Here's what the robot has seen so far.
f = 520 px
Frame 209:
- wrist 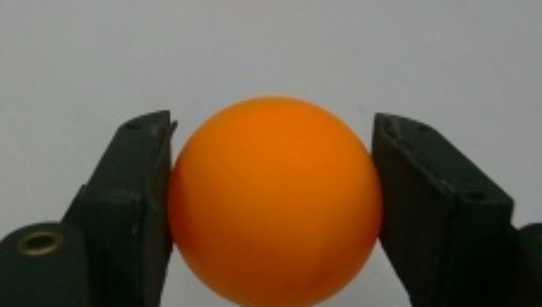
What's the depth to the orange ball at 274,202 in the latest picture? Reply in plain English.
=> The orange ball at 274,202 in the latest picture has a depth from the camera of 80 mm.
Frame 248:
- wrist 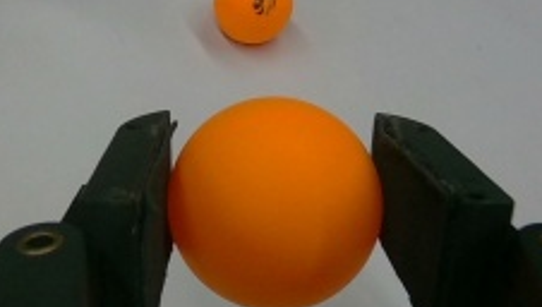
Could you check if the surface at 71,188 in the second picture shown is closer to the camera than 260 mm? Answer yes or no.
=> yes
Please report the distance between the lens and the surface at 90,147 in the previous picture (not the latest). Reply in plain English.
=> The surface at 90,147 in the previous picture (not the latest) sits 198 mm from the camera.
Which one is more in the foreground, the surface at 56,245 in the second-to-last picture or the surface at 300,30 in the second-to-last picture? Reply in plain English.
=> Between the surface at 300,30 in the second-to-last picture and the surface at 56,245 in the second-to-last picture, the nearer to the camera turns out to be the surface at 56,245 in the second-to-last picture.
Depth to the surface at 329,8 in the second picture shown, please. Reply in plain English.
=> Looking through the camera, the surface at 329,8 in the second picture shown is about 300 mm away.
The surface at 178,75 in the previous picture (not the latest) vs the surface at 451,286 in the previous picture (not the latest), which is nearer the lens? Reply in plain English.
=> Of the surface at 178,75 in the previous picture (not the latest) and the surface at 451,286 in the previous picture (not the latest), the shallower in depth is the surface at 451,286 in the previous picture (not the latest).
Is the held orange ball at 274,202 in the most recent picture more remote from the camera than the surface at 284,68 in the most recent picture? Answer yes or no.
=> no
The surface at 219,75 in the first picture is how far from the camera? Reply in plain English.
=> The z-distance from the camera to the surface at 219,75 in the first picture is 231 mm.
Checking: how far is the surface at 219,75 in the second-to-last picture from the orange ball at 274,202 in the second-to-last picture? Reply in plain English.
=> The distance of the surface at 219,75 in the second-to-last picture from the orange ball at 274,202 in the second-to-last picture is about 158 mm.
